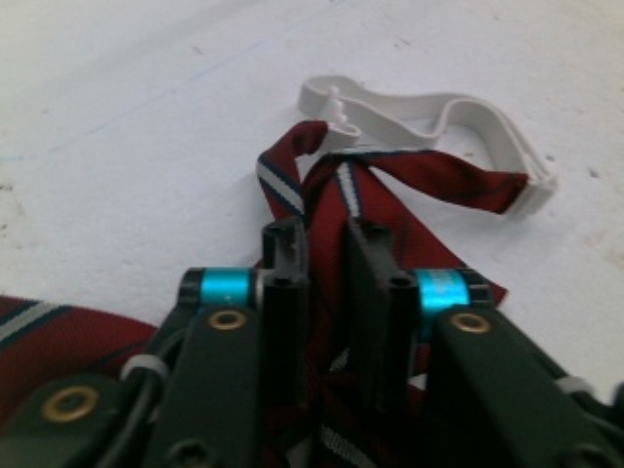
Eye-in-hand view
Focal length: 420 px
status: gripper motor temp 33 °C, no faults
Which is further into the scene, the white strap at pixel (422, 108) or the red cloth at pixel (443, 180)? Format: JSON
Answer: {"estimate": "white strap"}
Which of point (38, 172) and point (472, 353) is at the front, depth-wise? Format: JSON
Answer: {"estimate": "point (472, 353)"}
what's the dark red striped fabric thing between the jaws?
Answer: It looks like a necktie with a white elastic neck strap.
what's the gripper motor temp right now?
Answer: 33 °C
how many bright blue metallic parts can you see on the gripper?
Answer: There are two, one on each side.
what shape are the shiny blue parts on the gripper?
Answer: They're cylindrical.
